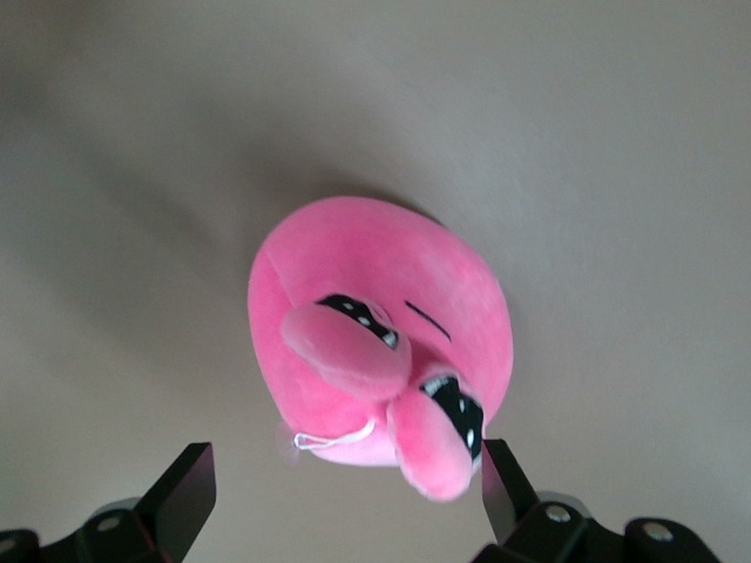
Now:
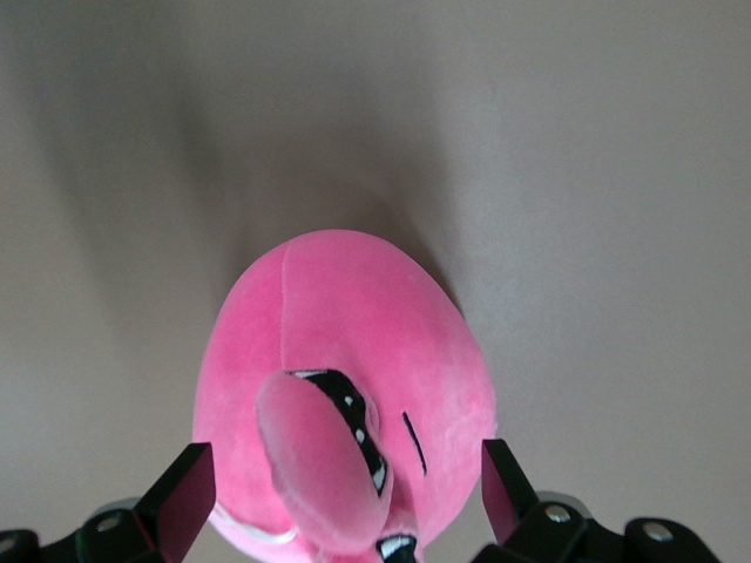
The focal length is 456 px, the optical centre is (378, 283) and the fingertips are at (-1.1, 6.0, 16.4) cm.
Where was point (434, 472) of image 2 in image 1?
[458, 334]
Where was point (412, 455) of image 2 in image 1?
[429, 329]
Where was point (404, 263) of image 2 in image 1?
[354, 203]
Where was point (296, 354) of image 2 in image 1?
[303, 300]
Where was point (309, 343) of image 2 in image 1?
[308, 289]
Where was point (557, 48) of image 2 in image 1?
out of view
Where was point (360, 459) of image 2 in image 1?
[369, 333]
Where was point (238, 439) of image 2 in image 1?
[300, 382]
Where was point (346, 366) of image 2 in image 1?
[342, 289]
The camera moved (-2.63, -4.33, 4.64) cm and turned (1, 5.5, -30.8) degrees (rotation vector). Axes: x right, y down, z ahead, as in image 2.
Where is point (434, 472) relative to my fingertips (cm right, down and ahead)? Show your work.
Match in image 1: (458, 334)
Lens distortion: small
Corrected for the turn = (458, 334) rotated by (-1, -5.5, 30.8) degrees = (377, 363)
Disparity in y = 363 - 472 = -109 px
Pixels from centre = 363 - 283 = 80 px
Depth = (focal length * move down - pixels from centre * move ahead) / disparity = (456 * (-4.33) - 80 * 4.64) / (-109) = (-1974.48 - 371.2) / (-109) = -2345.68 / (-109) = 21.5 cm
Right of the camera = (x - centre x) * depth / focal length = (434 - 378) * 21.5 / 456 = 2.6 cm
Down from the camera = (y - centre y) * depth / focal length = (472 - 283) * 21.5 / 456 = 8.9 cm
From the fingertips = (right, down, depth) - fingertips = (2.6, 8.9, 21.5) - (-1.1, 6.0, 16.4) = (3.7, 2.9, 5.1) cm
If I closed now, would that point be between the fingertips? no
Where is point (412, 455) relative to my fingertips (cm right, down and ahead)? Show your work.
Match in image 1: (429, 329)
Lens distortion: small
Corrected for the turn = (429, 329) rotated by (-1, -5.5, 30.8) degrees = (354, 345)
Disparity in y = 345 - 455 = -110 px
Pixels from centre = 345 - 283 = 62 px
Depth = (focal length * move down - pixels from centre * move ahead) / disparity = (456 * (-4.33) - 62 * 4.64) / (-110) = (-1974.48 - 287.68) / (-110) = -2262.16 / (-110) = 20.6 cm
Right of the camera = (x - centre x) * depth / focal length = (412 - 378) * 20.6 / 456 = 1.5 cm
Down from the camera = (y - centre y) * depth / focal length = (455 - 283) * 20.6 / 456 = 7.8 cm
From the fingertips = (right, down, depth) - fingertips = (1.5, 7.8, 20.6) - (-1.1, 6.0, 16.4) = (2.6, 1.8, 4.2) cm
If I closed now, would that point be between the fingertips? no
